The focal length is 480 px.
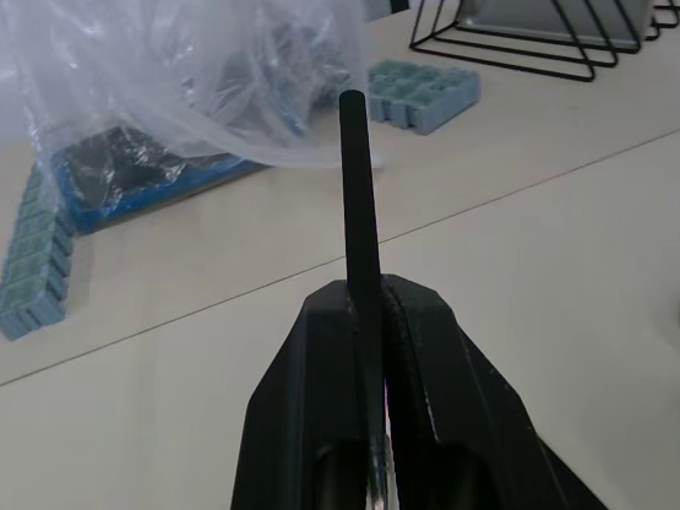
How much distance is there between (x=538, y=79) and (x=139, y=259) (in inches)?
11.92

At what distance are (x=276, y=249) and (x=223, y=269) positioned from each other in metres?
0.031

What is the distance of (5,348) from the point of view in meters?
0.250

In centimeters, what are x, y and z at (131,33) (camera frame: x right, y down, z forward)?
(-11.4, -12.1, 25.5)

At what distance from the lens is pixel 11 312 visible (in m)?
0.245

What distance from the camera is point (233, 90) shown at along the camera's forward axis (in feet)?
0.919

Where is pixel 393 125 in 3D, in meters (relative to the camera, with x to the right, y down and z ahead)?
(0.038, -0.092, 0.344)

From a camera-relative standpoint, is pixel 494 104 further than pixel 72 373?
Yes

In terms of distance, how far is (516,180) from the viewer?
0.264 metres

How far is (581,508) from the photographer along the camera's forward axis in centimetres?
14.0

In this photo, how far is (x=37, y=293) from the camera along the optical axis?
0.830 ft

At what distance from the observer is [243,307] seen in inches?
9.24

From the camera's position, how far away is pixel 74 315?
0.852ft

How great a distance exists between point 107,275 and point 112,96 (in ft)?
0.340

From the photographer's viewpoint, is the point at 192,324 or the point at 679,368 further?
the point at 192,324

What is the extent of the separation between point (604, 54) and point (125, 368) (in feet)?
1.238

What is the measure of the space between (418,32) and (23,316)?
0.432 meters

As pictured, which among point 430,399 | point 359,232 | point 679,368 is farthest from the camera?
point 679,368

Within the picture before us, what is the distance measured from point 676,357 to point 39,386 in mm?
265

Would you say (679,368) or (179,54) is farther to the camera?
(179,54)

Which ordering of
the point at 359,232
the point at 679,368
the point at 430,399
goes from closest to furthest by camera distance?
the point at 430,399, the point at 359,232, the point at 679,368

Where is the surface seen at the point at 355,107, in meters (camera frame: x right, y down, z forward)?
(0.004, -0.034, 0.111)

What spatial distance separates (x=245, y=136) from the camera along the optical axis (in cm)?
27.6
